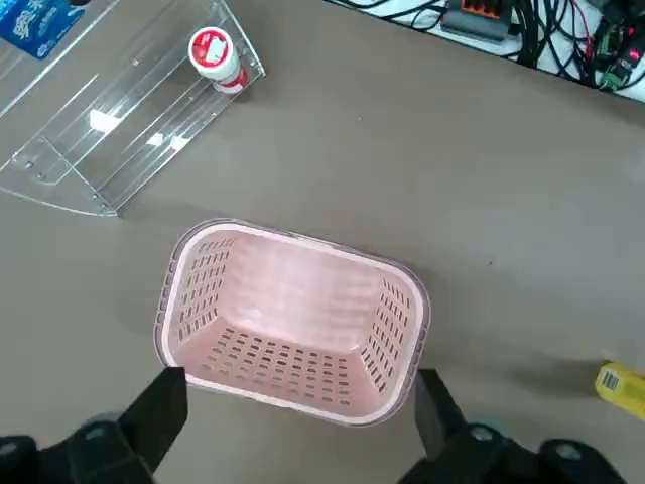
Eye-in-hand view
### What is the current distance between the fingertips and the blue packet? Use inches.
16.0 in.

